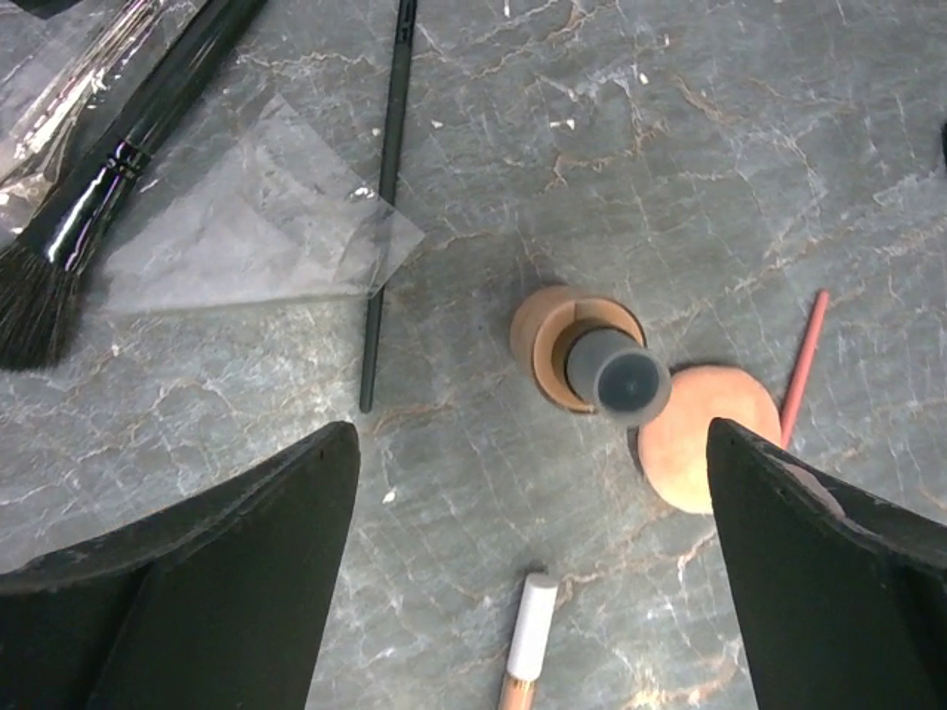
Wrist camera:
1. How far would my fingertips travel in a straight line to get to the pink pencil at (x=801, y=376)? Tell me briefly.
153 millimeters from the fingertips.
2. Is the big black brush at (x=3, y=311) left or right of the gripper, and by how much? Tell me briefly.
Roughly 161 millimeters to the left.
3. camera to the big black brush at (x=3, y=311) distance pls
Tell me briefly.
Roughly 193 millimeters.
